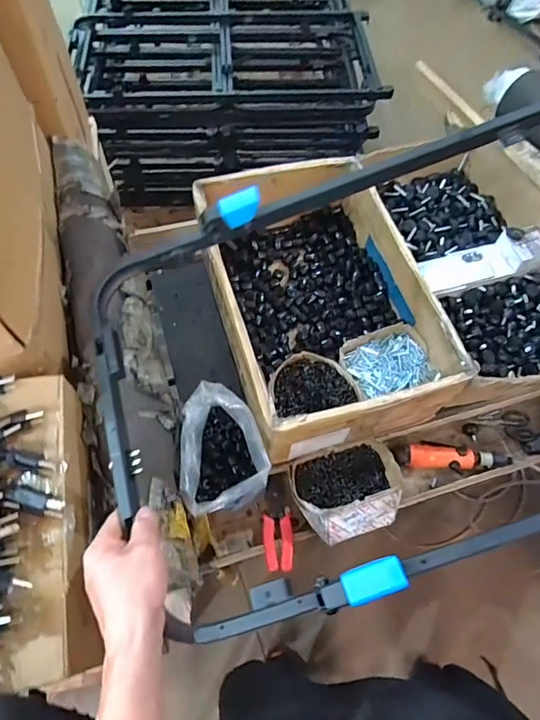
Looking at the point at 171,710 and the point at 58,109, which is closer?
the point at 58,109

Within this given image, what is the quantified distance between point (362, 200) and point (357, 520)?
630mm

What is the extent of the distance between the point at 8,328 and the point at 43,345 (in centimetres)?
9.0

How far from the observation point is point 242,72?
2.202 metres

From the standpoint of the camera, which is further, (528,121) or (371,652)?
(371,652)

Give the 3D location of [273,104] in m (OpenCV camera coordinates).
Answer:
(0.012, -0.904, 1.654)

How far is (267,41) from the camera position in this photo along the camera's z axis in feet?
6.766

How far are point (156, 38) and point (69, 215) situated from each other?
1514 mm

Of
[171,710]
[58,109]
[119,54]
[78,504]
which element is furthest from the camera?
[119,54]

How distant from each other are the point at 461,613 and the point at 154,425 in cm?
128.1

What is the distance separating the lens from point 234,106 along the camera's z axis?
156.7 cm

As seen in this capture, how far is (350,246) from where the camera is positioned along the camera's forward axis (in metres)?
1.020

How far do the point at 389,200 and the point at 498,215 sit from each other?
253mm

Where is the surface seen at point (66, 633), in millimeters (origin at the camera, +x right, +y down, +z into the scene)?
(-207, 279, 475)

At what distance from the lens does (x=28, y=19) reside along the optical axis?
30.76 inches

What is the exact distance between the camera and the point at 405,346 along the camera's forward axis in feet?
2.858

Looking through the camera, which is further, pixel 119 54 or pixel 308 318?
pixel 119 54

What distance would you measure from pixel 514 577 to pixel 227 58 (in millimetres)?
1954

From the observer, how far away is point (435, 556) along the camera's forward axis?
1.470 feet

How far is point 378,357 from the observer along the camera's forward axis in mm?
863

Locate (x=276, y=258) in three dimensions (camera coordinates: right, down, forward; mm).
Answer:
(15, -220, 1011)

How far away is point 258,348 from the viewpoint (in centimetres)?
90.8

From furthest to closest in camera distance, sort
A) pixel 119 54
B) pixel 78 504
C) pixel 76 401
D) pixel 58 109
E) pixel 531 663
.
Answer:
1. pixel 119 54
2. pixel 531 663
3. pixel 58 109
4. pixel 76 401
5. pixel 78 504
